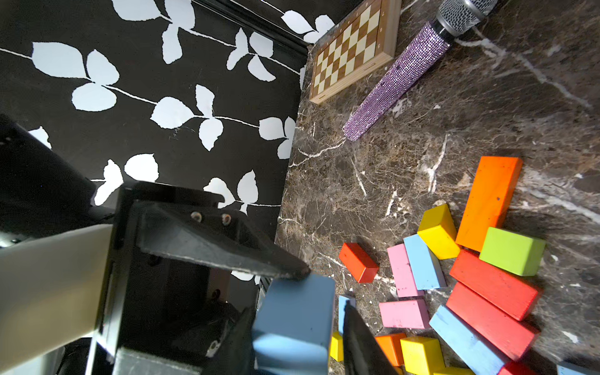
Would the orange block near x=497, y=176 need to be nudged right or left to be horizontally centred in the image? left
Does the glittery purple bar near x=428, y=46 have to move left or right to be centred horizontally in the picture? left
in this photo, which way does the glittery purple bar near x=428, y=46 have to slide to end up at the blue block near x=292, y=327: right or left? left
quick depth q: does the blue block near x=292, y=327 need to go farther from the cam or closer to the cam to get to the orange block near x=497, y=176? farther
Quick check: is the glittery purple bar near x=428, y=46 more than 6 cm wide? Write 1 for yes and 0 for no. 0
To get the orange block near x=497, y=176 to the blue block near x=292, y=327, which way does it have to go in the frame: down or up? down
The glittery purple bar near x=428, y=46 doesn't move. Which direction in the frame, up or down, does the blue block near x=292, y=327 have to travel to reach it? up
